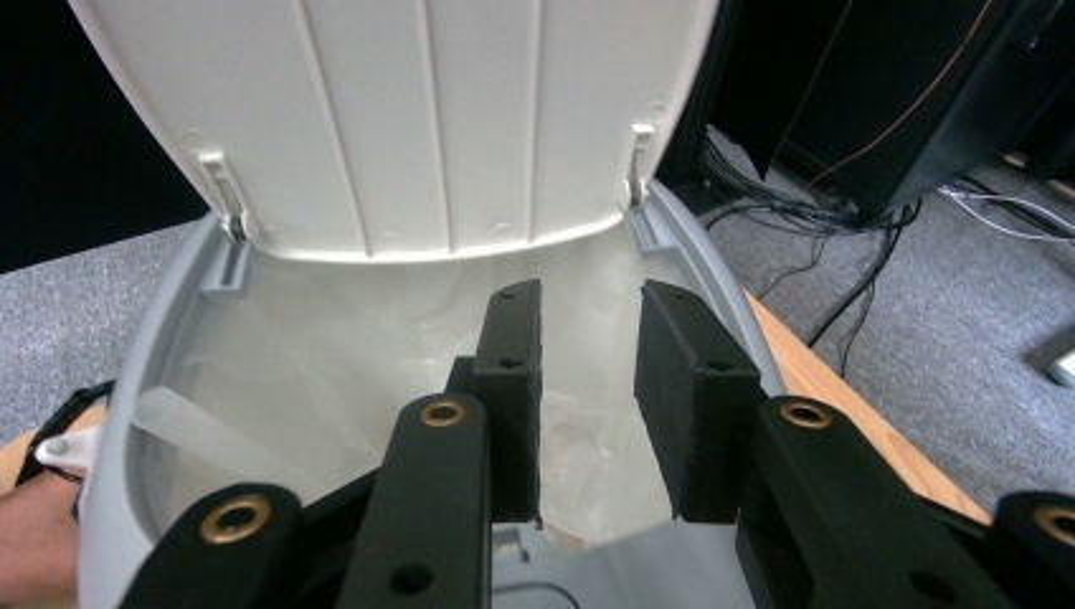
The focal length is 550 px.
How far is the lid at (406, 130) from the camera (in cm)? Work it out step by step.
Real size ≈ 16.5 cm
Endpoints: (153, 130), (670, 130)
Size in the image = 670 - 153 = 517 px
Distance from the camera = focal length * real size / size in the image = 550 * 16.5 / 517 = 17.6 cm
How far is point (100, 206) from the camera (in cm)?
106.8
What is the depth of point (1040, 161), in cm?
164.7
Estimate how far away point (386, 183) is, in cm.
19.6
